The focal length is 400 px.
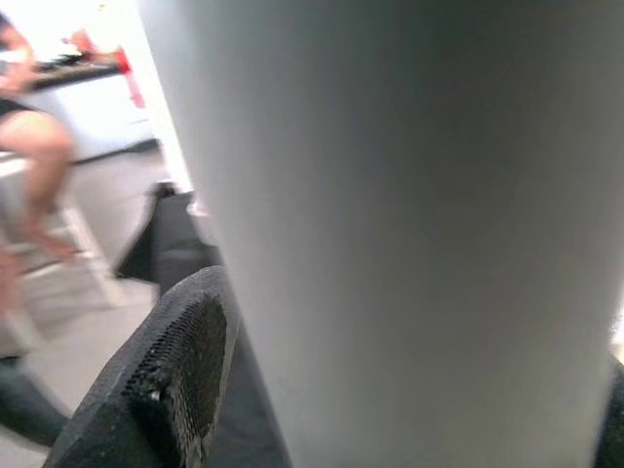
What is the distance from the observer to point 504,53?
0.039m

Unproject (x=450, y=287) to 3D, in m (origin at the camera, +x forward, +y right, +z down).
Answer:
(0.049, 0.017, 0.007)

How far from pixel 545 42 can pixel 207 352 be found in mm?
68

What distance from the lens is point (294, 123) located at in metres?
0.045

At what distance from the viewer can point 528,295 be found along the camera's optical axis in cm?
5.1

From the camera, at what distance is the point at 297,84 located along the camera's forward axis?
0.142ft

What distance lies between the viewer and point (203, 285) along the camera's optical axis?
0.257 feet

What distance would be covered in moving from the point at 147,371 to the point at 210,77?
0.146ft

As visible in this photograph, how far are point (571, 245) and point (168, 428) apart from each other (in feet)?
0.207

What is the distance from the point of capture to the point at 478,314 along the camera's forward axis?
0.051 metres

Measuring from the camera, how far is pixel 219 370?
3.06 inches

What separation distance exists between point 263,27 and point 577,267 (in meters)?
0.048

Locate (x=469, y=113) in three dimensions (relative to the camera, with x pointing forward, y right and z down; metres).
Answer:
(0.041, 0.017, -0.012)

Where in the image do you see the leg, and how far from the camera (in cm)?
[409, 223], 4.7 cm

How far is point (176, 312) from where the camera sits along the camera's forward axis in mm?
71
